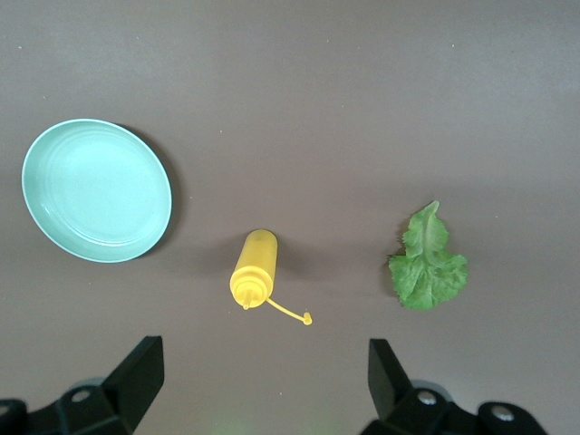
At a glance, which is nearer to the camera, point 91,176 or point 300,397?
point 91,176

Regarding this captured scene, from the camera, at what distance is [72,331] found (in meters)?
0.560

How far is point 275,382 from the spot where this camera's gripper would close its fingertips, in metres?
0.483

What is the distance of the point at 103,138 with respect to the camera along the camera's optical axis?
462 mm

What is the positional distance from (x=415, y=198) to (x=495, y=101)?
161 mm

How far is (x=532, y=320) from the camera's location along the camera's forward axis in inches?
22.17

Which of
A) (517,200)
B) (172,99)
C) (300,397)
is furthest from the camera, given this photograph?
(300,397)

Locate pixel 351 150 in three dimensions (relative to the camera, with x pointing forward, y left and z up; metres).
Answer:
(0.479, -0.080, 0.093)

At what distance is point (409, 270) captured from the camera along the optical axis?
0.510m

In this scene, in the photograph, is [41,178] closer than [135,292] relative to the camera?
Yes

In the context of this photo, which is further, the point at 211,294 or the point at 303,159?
the point at 211,294

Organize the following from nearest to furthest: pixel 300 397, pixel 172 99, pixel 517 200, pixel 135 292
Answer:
pixel 172 99, pixel 517 200, pixel 135 292, pixel 300 397

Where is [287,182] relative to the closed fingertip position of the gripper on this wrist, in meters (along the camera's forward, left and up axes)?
(0.328, -0.005, 0.111)

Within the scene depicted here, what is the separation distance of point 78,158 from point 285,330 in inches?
15.46

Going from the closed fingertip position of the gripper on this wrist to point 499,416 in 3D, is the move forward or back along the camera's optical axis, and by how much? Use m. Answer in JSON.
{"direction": "back", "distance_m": 0.070}

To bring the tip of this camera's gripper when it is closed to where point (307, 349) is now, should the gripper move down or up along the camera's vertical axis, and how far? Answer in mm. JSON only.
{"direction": "down", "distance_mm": 154}

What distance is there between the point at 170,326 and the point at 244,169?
282 millimetres

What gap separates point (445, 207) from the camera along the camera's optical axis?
505 millimetres

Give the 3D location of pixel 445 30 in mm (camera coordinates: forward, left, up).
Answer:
(435, -192, 237)

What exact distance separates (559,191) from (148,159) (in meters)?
0.580

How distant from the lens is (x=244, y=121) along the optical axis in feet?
1.530

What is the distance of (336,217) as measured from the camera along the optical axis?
0.508 m

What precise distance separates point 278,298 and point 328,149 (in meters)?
0.239

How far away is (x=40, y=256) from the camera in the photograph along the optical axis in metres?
0.521

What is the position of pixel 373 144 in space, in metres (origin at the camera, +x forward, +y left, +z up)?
(0.477, -0.111, 0.101)

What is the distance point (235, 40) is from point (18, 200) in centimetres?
38.0

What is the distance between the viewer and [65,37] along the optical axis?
17.11 inches
